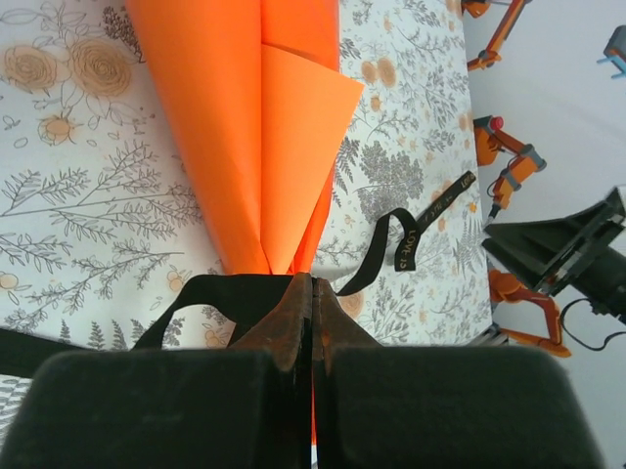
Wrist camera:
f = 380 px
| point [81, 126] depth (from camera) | 25.8cm |
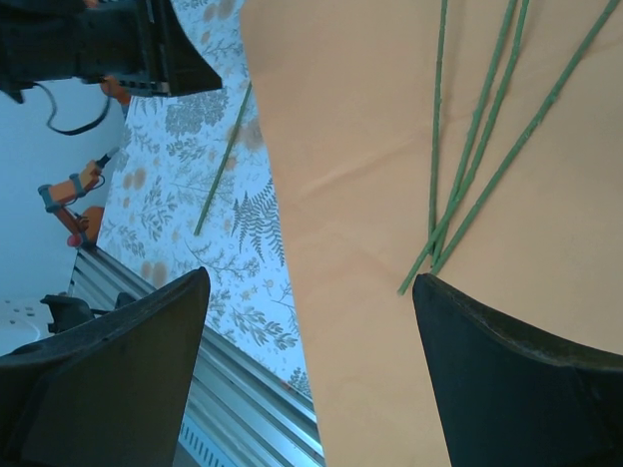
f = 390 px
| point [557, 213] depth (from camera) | 27.8cm |
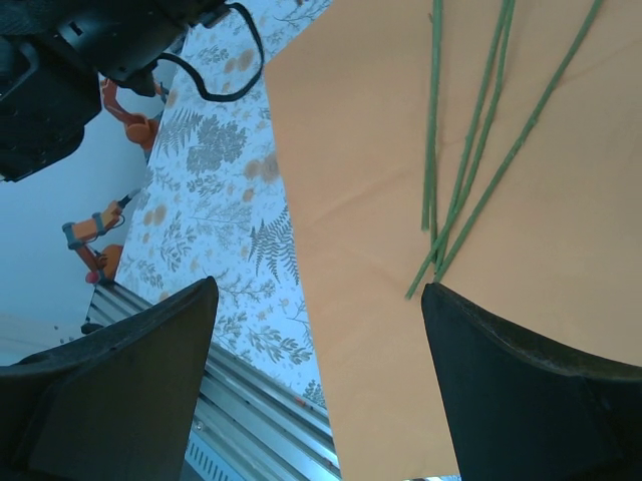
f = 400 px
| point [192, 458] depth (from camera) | 52.3cm |
